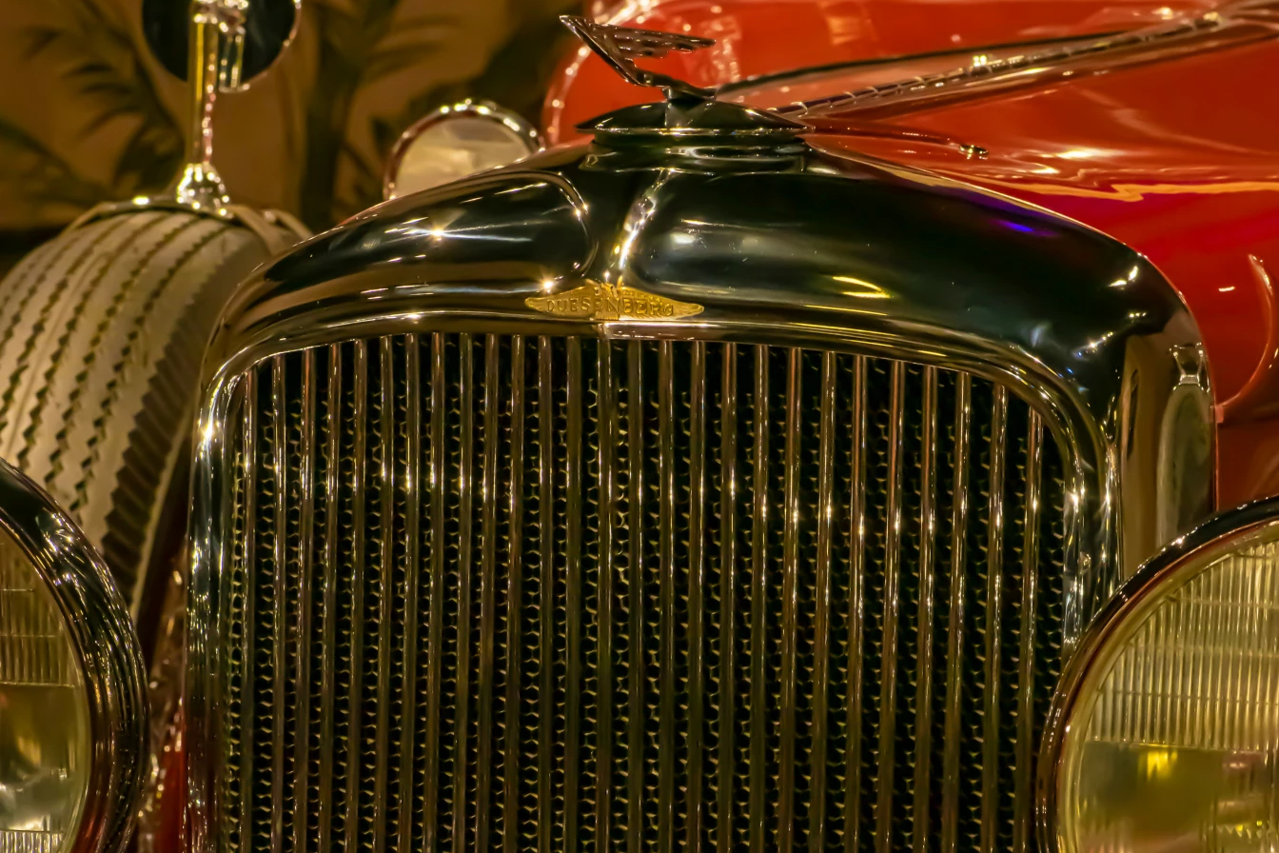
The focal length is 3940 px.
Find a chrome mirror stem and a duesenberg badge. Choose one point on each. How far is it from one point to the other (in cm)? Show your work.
Chrome mirror stem: pixel (208, 83), depth ≈ 314.0 cm
Duesenberg badge: pixel (609, 305), depth ≈ 196.2 cm
Difference across the image ≈ 46.1 cm
Depth difference = 314.0 - 196.2 = 117.8 cm
Distance = √(difference across the image² + depth difference²) = √(46.1² + 117.8²) = 126.5 cm
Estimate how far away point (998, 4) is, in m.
2.717
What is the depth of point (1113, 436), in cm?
194.0
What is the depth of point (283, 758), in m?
2.039
